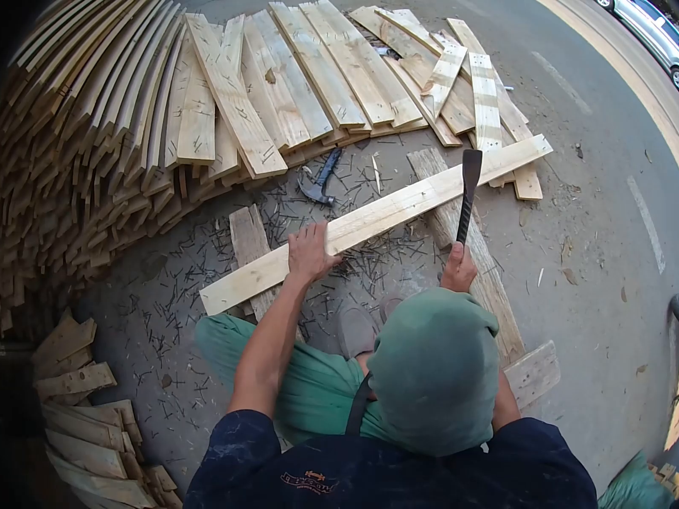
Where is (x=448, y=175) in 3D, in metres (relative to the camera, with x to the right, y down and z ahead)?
(0.276, -0.205, 0.607)

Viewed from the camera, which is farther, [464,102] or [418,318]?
[464,102]

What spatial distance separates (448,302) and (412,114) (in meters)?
0.76

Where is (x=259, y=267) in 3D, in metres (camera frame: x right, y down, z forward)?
(-0.193, 0.030, 0.609)

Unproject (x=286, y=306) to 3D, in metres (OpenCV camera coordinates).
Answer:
(-0.099, 0.097, 0.474)

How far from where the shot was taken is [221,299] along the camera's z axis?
592mm

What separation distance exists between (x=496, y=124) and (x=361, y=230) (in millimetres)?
617

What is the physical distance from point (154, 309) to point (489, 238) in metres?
1.16

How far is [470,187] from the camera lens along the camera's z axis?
1.247 ft

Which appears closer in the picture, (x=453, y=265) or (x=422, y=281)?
(x=453, y=265)

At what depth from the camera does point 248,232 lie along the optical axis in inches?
25.31

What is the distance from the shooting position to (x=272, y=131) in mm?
686

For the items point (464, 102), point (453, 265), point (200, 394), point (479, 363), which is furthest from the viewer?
point (464, 102)

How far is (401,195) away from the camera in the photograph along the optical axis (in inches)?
24.61

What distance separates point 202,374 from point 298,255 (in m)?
0.53

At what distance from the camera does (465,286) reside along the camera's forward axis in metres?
0.44

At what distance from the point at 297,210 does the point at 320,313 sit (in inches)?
12.00

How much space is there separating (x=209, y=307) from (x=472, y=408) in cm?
61.2

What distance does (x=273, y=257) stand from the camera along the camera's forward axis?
611 millimetres

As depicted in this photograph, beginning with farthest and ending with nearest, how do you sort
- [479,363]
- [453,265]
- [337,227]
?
[337,227], [453,265], [479,363]

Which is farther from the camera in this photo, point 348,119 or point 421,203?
point 348,119

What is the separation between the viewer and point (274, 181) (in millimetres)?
775

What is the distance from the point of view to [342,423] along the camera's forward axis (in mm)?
381
